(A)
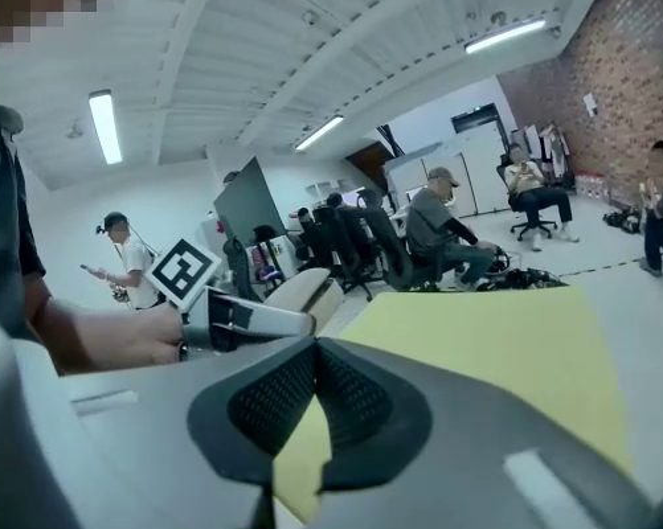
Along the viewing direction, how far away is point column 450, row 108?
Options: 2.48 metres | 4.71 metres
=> 4.71 metres
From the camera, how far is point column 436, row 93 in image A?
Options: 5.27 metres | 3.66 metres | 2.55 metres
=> 2.55 metres
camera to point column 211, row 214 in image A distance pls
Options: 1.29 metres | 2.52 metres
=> 2.52 metres
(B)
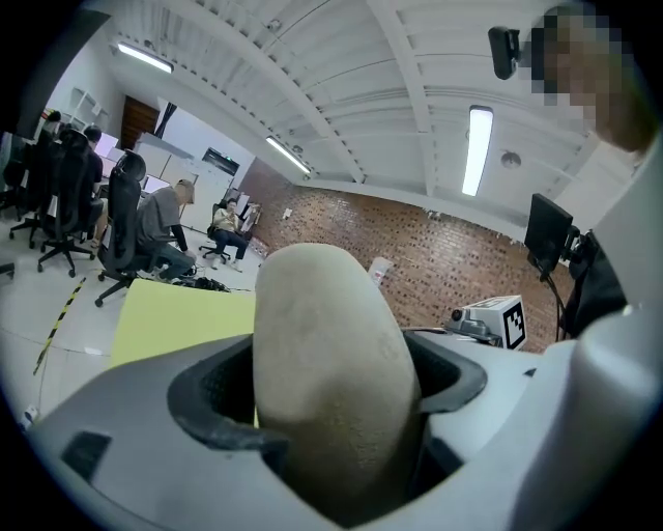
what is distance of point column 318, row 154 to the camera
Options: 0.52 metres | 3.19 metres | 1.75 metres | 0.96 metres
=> 3.19 metres
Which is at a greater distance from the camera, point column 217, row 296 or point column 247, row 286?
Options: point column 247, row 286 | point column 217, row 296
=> point column 247, row 286
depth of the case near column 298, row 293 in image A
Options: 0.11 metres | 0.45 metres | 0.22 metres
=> 0.22 metres
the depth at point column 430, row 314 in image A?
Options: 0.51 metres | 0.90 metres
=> 0.51 metres
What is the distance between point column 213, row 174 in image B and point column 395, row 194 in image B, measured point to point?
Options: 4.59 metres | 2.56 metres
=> 4.59 metres
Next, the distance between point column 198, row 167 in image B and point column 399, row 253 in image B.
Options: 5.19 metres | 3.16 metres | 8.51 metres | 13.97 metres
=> 5.19 metres
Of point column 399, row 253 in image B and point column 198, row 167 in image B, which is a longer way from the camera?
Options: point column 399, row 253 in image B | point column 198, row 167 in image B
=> point column 198, row 167 in image B
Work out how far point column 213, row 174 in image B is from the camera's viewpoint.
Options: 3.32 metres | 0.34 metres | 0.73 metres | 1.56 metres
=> 3.32 metres
